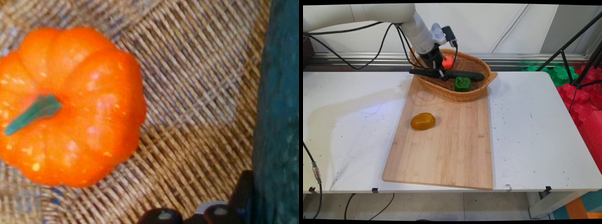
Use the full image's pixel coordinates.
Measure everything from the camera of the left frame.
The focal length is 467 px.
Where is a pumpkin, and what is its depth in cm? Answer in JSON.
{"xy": [67, 105], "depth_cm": 22.1}
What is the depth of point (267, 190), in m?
0.154
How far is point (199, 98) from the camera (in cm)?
26.1
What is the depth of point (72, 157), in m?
0.220
